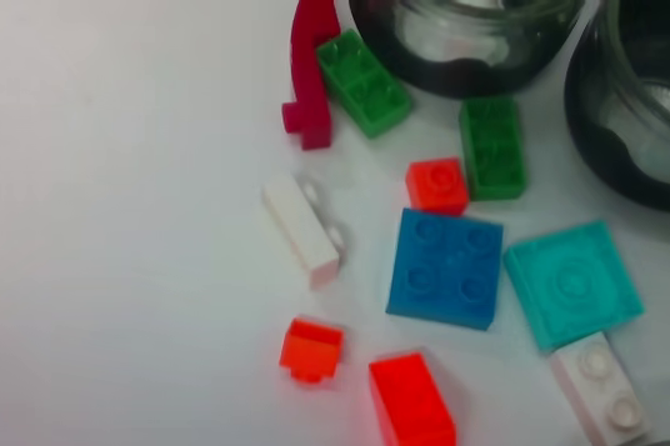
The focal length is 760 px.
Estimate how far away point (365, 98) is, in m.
0.24
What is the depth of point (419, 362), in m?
0.21
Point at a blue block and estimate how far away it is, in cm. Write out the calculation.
Location: (448, 265)
Edges: (395, 261), (498, 278)
Span in the image = sqrt((498 - 395)^2 + (278 - 261)^2) = 104 px
Actual span: about 3.1 cm
Depth = focal length * actual span / span in the image = 760 * 3.1 / 104 = 22.7 cm
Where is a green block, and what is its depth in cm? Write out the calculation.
Location: (366, 90)
Edges: (329, 43), (395, 124)
Span in the image = sqrt((395 - 329)^2 + (124 - 43)^2) = 104 px
Actual span: about 3.3 cm
Depth = focal length * actual span / span in the image = 760 * 3.3 / 104 = 24.1 cm
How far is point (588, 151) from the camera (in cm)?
23.6
